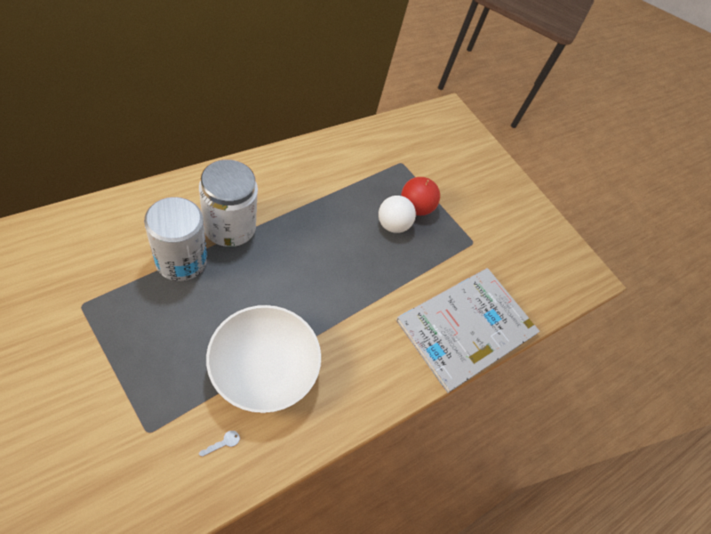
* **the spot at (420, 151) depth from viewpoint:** 98.7 centimetres
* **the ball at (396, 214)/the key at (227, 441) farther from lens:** the ball
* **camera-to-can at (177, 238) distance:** 65.9 centimetres
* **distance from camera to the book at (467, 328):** 78.7 centimetres
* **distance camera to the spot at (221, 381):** 66.1 centimetres
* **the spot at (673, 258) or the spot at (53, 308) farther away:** the spot at (673, 258)
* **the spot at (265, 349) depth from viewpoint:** 71.4 centimetres
